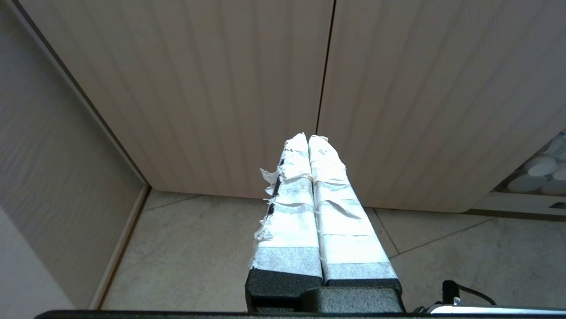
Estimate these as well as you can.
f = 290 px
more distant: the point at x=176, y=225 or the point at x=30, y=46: The point at x=176, y=225.
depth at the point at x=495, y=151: 0.559 meters.
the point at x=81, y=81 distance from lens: 0.492 meters.
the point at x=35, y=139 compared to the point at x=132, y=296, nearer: The point at x=35, y=139.
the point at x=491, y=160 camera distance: 0.581 meters.
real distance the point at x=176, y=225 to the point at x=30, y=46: 0.508 meters.
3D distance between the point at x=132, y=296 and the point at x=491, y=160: 0.858 meters.
